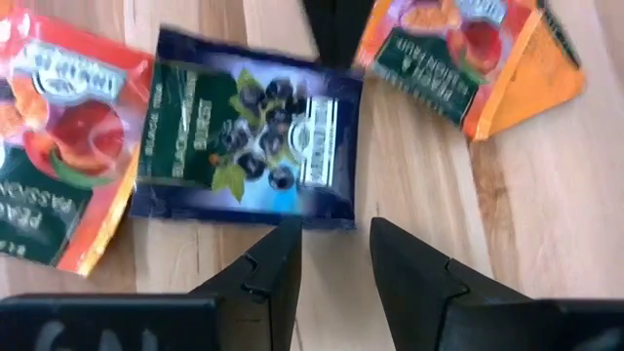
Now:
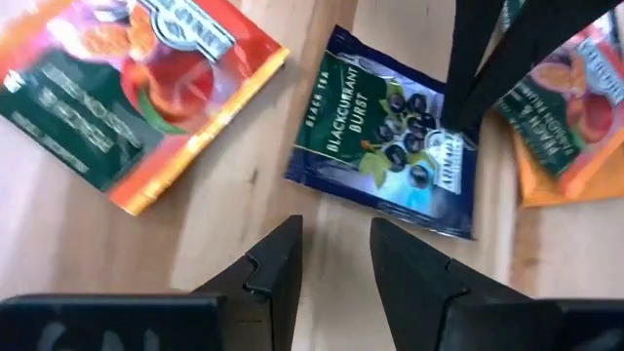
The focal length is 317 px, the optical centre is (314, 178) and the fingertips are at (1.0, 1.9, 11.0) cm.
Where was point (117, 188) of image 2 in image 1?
[64, 256]
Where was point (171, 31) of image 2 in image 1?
[58, 89]
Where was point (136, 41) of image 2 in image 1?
[28, 112]
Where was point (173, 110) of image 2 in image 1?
[92, 163]
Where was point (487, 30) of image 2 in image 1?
out of view
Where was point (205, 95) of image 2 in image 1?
[117, 137]
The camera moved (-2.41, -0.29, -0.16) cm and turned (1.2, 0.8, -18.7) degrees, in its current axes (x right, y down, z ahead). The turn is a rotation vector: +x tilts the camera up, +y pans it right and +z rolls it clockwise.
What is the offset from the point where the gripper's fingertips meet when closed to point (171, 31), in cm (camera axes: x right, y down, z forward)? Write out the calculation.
In image 1: (58, 89)
Lens distortion: small
Without the rotation = (58, 89) rotated by (-1.2, -0.8, 18.7) degrees = (94, 17)
Shift in x = 94 - 171 = -77 px
Pixels from centre = 94 - 314 = -220 px
Depth = (focal length × move right - pixels from centre × move ahead) / shift = (317 × (-2.41) - (-220) × (-0.16)) / (-77) = (-763.97 - 35.2) / (-77) = -799.17 / (-77) = 10.4 cm
Right of the camera = (x - centre x) × depth / focal length = (171 - 314) × 10.4 / 317 = -4.7 cm
Down from the camera = (y - centre y) × depth / focal length = (31 - 178) × 10.4 / 317 = -4.8 cm
From the fingertips = (right, down, depth) - fingertips = (-4.7, -4.8, 10.4) - (1.0, 1.9, 11.0) = (-5.7, -6.7, -0.6) cm
If I closed now, would that point be between the fingertips? no
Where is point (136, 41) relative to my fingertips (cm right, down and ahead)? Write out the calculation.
In image 1: (28, 112)
Lens distortion: small
Without the rotation = (28, 112) rotated by (-1.2, -0.8, 18.7) degrees = (58, 29)
Shift in x = 58 - 136 = -78 px
Pixels from centre = 58 - 314 = -256 px
Depth = (focal length × move right - pixels from centre × move ahead) / shift = (317 × (-2.41) - (-256) × (-0.16)) / (-78) = (-763.97 - 40.96) / (-78) = -804.93 / (-78) = 10.3 cm
Right of the camera = (x - centre x) × depth / focal length = (136 - 314) × 10.3 / 317 = -5.8 cm
Down from the camera = (y - centre y) × depth / focal length = (41 - 178) × 10.3 / 317 = -4.5 cm
From the fingertips = (right, down, depth) - fingertips = (-5.8, -4.5, 10.3) - (1.0, 1.9, 11.0) = (-6.8, -6.4, -0.7) cm
If I closed now, would that point be between the fingertips? no
